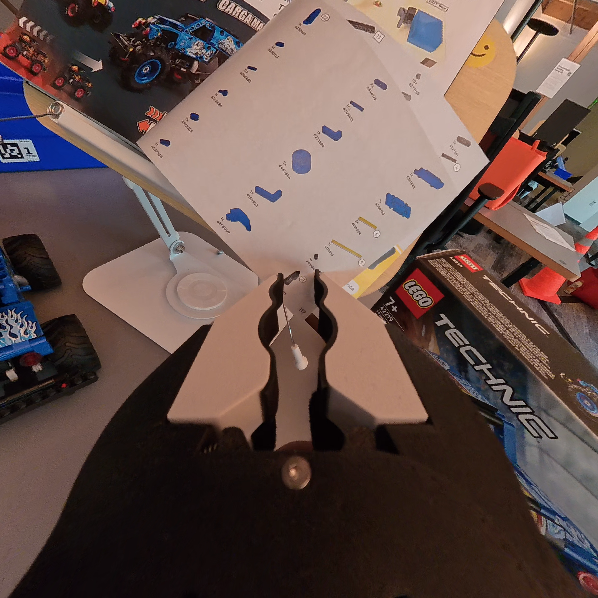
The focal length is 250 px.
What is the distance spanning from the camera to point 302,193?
0.143m

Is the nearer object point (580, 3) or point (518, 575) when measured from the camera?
point (518, 575)

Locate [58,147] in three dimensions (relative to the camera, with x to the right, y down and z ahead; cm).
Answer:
(-35.9, -22.6, 37.4)

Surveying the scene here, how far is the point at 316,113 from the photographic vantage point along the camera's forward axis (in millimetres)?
141

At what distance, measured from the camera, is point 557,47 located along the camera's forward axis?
3999 millimetres

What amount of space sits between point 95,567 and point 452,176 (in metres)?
0.202

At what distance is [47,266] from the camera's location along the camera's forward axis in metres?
0.249

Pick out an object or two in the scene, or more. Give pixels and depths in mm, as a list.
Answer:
- Lego set box (517, 372): 153 mm
- book stand (135, 291): 304 mm
- grey table (80, 201): 370 mm

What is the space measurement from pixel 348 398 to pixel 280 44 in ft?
0.619

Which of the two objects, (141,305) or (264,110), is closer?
(264,110)

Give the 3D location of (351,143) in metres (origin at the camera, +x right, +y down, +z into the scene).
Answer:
(0.030, -0.088, 0.142)

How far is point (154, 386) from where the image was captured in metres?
0.070

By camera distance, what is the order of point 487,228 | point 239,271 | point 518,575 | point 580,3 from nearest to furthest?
point 518,575, point 239,271, point 487,228, point 580,3

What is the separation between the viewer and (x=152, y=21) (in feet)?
0.585

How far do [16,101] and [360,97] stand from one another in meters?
0.442

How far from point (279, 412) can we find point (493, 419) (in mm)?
189

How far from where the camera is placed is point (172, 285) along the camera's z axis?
1.053ft

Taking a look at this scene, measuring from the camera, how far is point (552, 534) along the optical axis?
15.1 cm
